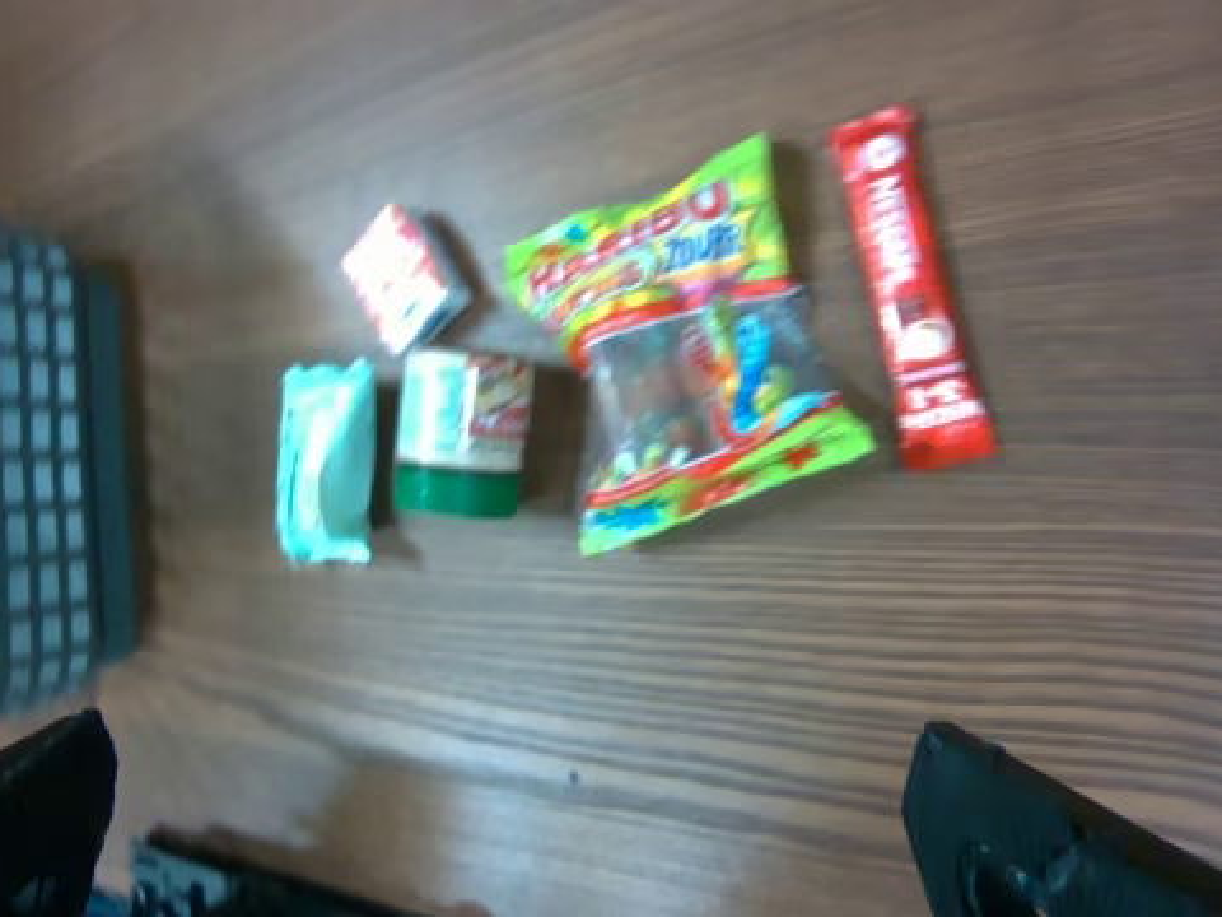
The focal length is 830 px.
A horizontal scan of the image sees the teal pack before the red sachet at (943, 424). At which edge, right or left, does the scan finish?
1. left 2. right
Answer: 2.
If this image were mirrored top-to-bottom, would the teal pack then be to the right or left of the red sachet at (943, 424)?
1. right 2. left
Answer: 2.
